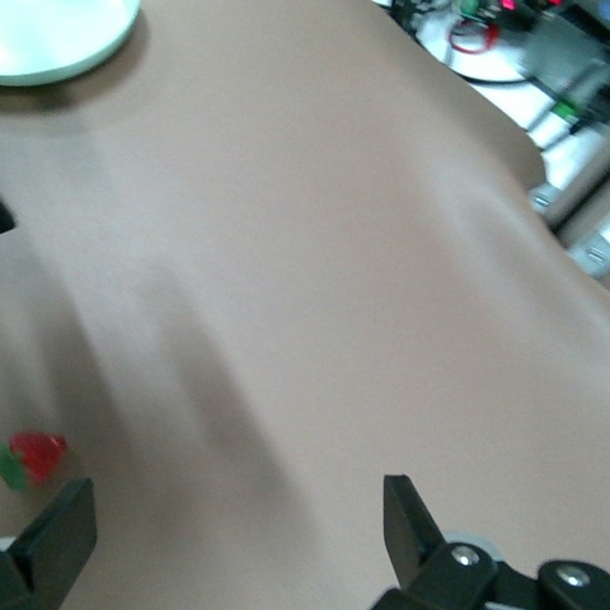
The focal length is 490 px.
Compared with the jaws, the small red strawberry is off to the left.
The approach-axis offset between the TCP and the small red strawberry is 12 cm.
